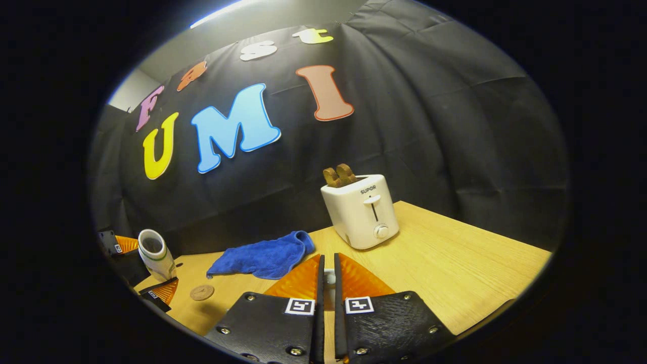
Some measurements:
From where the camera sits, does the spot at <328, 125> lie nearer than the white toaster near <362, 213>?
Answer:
No.
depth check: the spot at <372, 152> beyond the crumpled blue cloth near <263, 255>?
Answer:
Yes.
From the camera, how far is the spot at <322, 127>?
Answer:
The spot at <322, 127> has a depth from the camera of 0.543 m.
